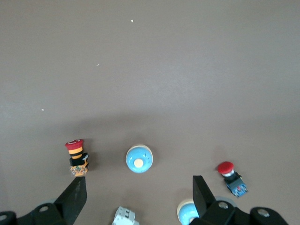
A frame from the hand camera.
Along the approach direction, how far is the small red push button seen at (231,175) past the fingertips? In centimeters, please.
23.9 centimeters
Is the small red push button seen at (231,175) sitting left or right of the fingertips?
Right
